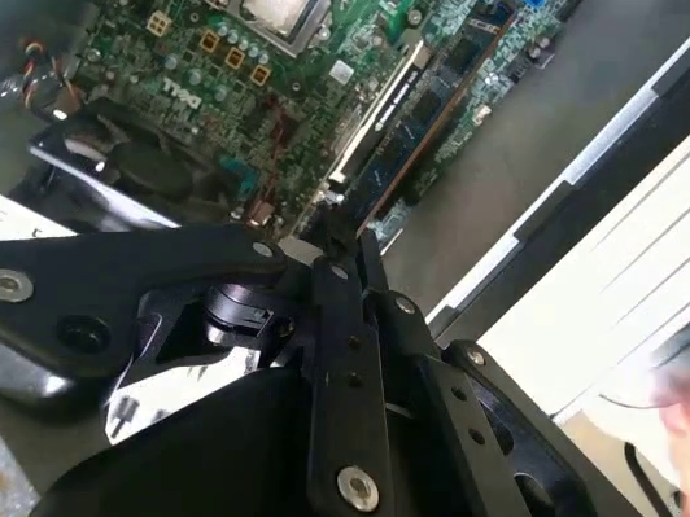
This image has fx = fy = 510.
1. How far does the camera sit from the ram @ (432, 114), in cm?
14.6 cm
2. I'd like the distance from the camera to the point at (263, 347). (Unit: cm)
11.1 cm
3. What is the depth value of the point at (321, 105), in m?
0.349 m
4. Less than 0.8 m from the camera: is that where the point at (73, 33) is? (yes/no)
yes
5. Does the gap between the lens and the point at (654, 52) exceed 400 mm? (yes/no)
no
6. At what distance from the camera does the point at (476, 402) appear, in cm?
9.1 cm
